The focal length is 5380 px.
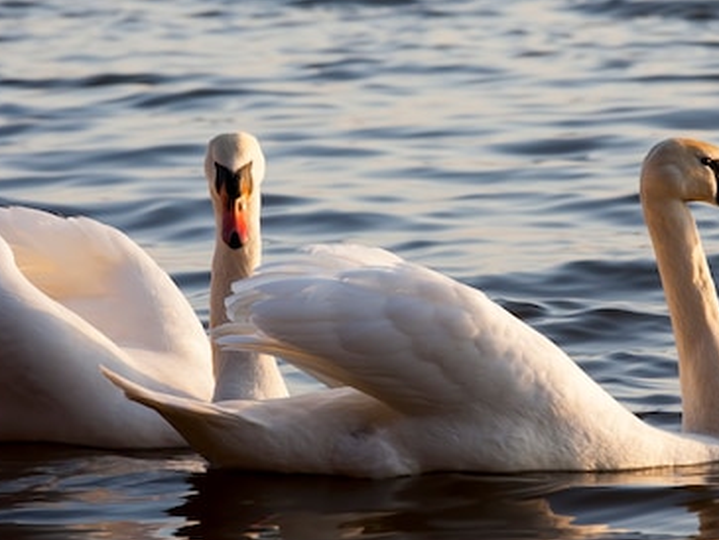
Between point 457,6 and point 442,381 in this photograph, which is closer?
point 442,381

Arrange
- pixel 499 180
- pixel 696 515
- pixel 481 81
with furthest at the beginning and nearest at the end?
pixel 481 81 → pixel 499 180 → pixel 696 515

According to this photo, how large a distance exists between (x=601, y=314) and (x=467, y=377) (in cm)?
534

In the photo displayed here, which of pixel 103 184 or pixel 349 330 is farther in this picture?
pixel 103 184

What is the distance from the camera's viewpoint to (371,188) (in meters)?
26.3

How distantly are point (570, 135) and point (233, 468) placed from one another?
11.2m

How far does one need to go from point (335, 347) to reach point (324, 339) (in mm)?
53

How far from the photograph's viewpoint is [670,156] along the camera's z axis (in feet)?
59.2

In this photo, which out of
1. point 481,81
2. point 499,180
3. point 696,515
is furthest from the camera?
point 481,81

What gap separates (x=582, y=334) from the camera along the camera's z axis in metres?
21.4

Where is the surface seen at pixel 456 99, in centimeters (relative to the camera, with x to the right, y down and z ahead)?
(55, -97, 3076)

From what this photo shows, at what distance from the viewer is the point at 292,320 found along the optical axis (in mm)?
16580

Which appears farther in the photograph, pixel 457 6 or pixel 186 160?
pixel 457 6

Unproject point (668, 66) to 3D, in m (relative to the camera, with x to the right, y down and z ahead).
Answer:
(1.88, -1.24, 32.64)

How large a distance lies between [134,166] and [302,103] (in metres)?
2.92

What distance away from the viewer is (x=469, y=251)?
78.2 ft

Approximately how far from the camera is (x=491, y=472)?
56.3 feet

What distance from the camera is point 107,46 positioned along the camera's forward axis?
3474 centimetres

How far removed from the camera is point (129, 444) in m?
18.7

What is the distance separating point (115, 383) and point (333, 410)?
0.91 meters

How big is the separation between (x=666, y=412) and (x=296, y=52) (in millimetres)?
15073

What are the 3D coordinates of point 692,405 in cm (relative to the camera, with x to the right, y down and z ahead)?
(112, 46, 1817)

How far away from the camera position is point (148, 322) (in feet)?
65.0
